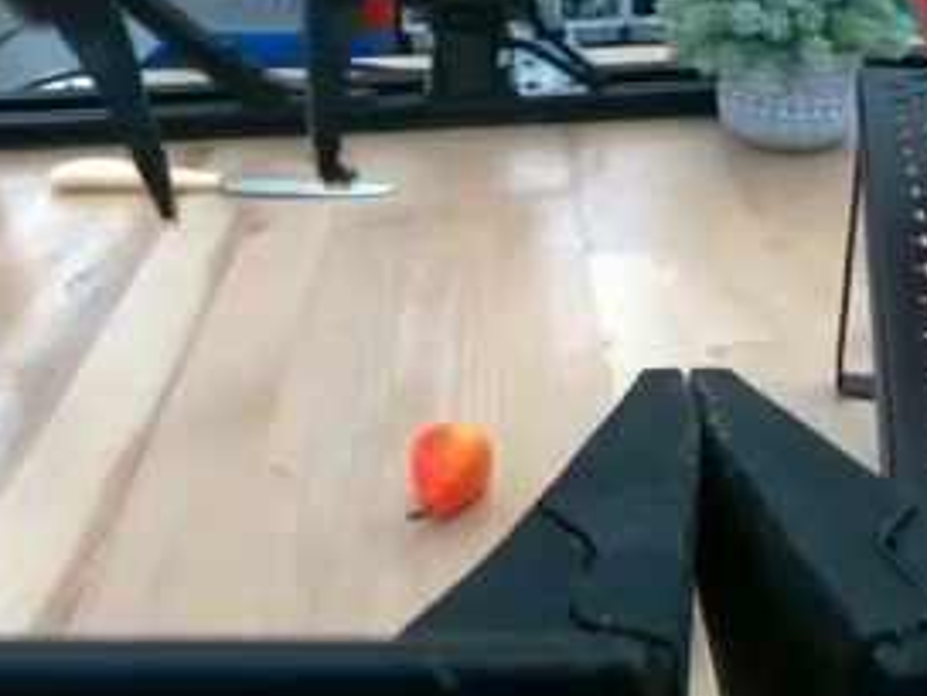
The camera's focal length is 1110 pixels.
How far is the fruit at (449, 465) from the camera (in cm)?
38.6
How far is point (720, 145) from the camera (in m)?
0.726
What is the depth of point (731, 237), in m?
0.601
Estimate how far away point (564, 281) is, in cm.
55.8
